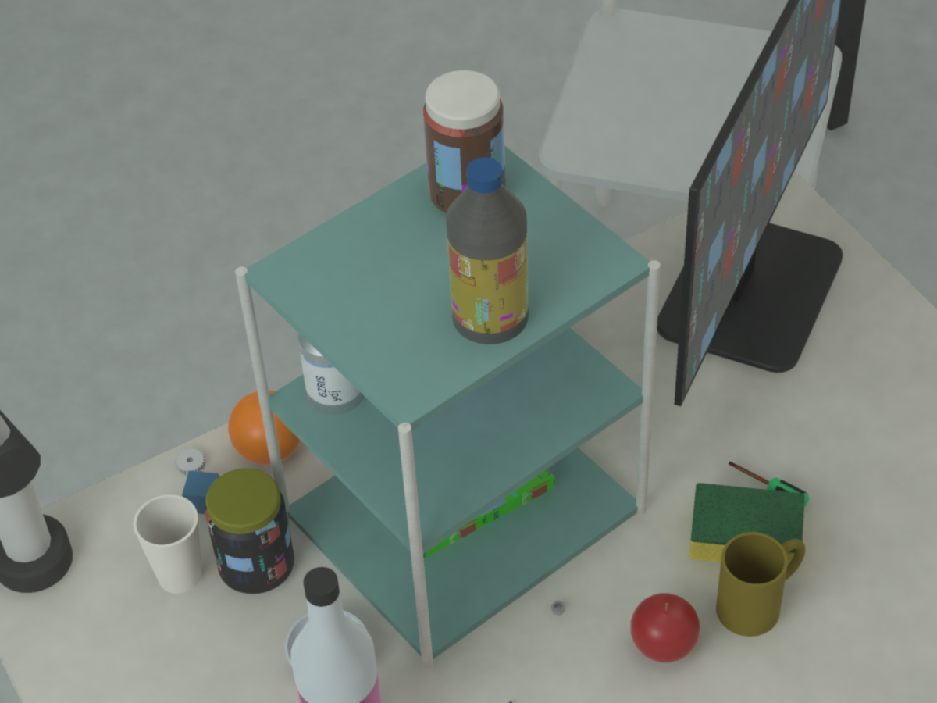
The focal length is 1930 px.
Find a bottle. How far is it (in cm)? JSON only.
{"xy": [488, 257], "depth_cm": 163.6}
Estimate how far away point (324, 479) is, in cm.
210.9
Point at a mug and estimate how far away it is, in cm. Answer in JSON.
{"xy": [754, 567], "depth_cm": 197.2}
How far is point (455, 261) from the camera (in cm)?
166.0
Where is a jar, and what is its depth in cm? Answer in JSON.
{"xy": [249, 531], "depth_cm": 193.0}
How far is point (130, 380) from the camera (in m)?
3.431
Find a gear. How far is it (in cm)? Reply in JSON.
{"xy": [187, 458], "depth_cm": 212.6}
